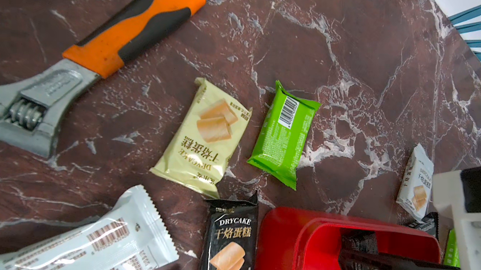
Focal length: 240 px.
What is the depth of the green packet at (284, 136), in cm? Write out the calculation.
Actual size ≈ 7.0 cm
Edge pixels: (271, 174), (299, 98)
Size in pixels = √((299 − 271)² + (174 − 98)²) = 81 px
Distance = focal length × actual size ÷ size in pixels = 240 × 7.0 ÷ 81 = 20.7 cm
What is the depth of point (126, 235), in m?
0.153
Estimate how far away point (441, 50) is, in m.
0.372
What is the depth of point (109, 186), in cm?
16.4
